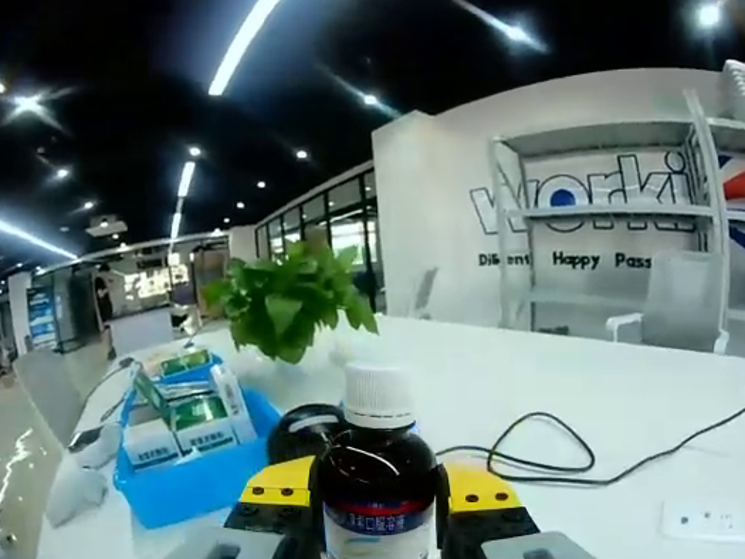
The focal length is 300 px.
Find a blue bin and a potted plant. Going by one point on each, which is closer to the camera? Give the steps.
Blue bin: at (165, 494), depth ~ 21.1 cm
Potted plant: at (274, 302), depth ~ 51.6 cm
Compare the depths: 21.1 < 51.6
Answer: blue bin
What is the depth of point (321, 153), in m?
3.91
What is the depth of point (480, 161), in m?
2.42
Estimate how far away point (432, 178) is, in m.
2.78
